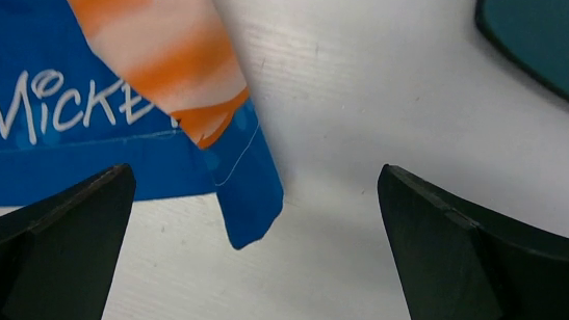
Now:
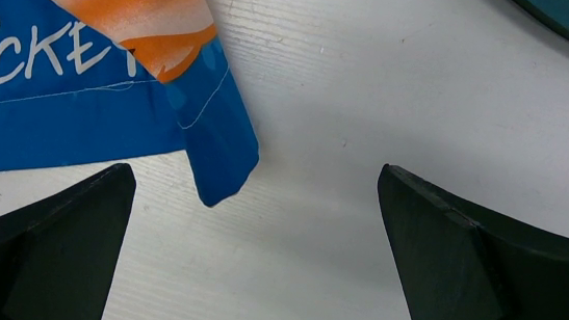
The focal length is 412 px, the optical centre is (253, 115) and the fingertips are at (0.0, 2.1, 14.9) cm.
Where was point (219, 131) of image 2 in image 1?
[250, 180]
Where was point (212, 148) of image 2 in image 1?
[241, 198]
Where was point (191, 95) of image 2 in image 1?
[225, 156]
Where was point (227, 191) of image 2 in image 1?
[253, 236]
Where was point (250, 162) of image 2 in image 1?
[274, 210]
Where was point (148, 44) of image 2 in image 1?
[191, 115]
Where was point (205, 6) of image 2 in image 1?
[239, 72]
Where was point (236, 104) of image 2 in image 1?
[265, 158]
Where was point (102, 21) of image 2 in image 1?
[154, 94]
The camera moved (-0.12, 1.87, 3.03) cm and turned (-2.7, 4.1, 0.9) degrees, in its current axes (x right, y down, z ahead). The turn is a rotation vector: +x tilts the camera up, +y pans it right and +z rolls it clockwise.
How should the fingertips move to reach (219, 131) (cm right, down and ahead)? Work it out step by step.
Same point in image 1: (250, 180)
Lens distortion: small
Corrected for the turn = (250, 180) rotated by (2.7, -4.1, -0.9) degrees = (221, 161)
Parallax in y = 161 − 131 = 30 px
Pixels from centre = 161 − 115 = 46 px
Depth = (focal length × move down − pixels from centre × move ahead) / parallax = (412 × 1.87 − 46 × 3.03) / 30 = (770.44 − 139.38) / 30 = 631.06 / 30 = 21.0 cm
Right of the camera = (x − centre x) × depth / focal length = (219 − 253) × 21.0 / 412 = -1.7 cm
Down from the camera = (y − centre y) × depth / focal length = (131 − 115) × 21.0 / 412 = 0.8 cm
From the fingertips = (right, down, depth) − fingertips = (-1.7, 0.8, 21.0) − (0.0, 2.1, 14.9) = (-1.7, -1.3, 6.1) cm
Between the fingers? no
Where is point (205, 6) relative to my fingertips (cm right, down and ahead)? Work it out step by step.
Same point in image 1: (239, 72)
Lens distortion: small
Corrected for the turn = (239, 72) rotated by (2.7, -4.1, -0.9) degrees = (208, 52)
Parallax in y = 52 − 6 = 46 px
Pixels from centre = 52 − 115 = -63 px
Depth = (focal length × move down − pixels from centre × move ahead) / parallax = (412 × 1.87 − (-63) × 3.03) / 46 = (770.44 − (-190.89)) / 46 = 961.33 / 46 = 20.9 cm
Right of the camera = (x − centre x) × depth / focal length = (205 − 253) × 20.9 / 412 = -2.4 cm
Down from the camera = (y − centre y) × depth / focal length = (6 − 115) × 20.9 / 412 = -5.5 cm
From the fingertips = (right, down, depth) − fingertips = (-2.4, -5.5, 20.9) − (0.0, 2.1, 14.9) = (-2.4, -7.6, 6.0) cm
Between the fingers? no
